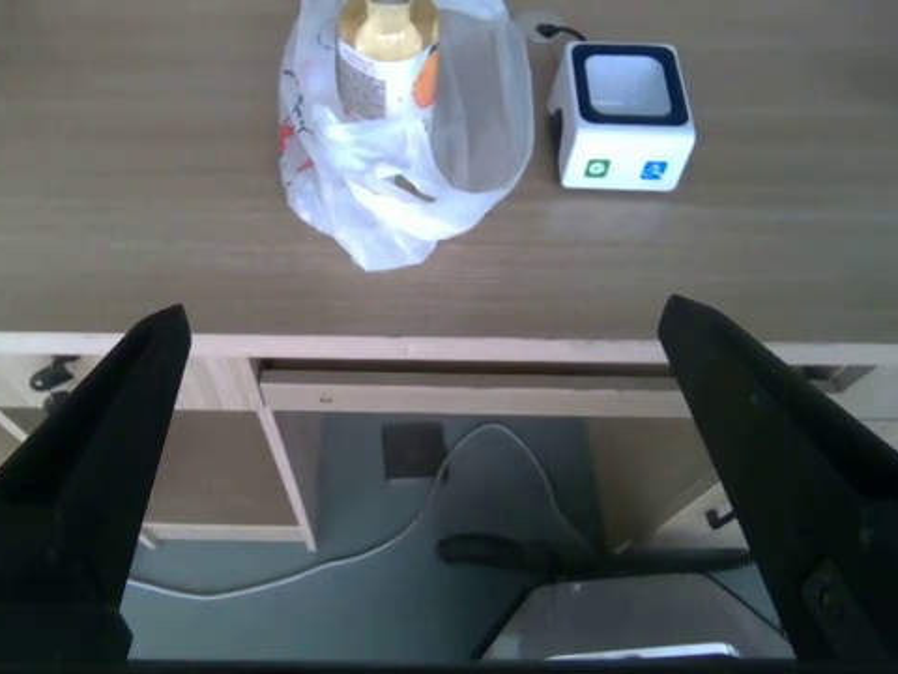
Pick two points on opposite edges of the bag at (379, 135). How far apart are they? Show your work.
Actual size: about 20.4 cm
Opposite edges: (281, 135), (532, 135)
Apparent size = 532 - 281 = 251 px
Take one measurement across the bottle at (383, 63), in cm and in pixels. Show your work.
Actual size: about 6.9 cm
Opposite edges: (337, 63), (436, 63)
Apparent size = 436 - 337 = 99 px
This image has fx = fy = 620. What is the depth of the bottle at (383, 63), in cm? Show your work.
Distance = focal length * actual size / apparent size = 620 * 6.9 / 99 = 43.2 cm
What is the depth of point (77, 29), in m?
0.655
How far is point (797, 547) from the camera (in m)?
0.087
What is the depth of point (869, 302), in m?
0.456
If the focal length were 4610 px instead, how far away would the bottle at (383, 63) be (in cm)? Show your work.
Distance = focal length * actual size / apparent size = 4610 * 6.9 / 99 = 321.3 cm
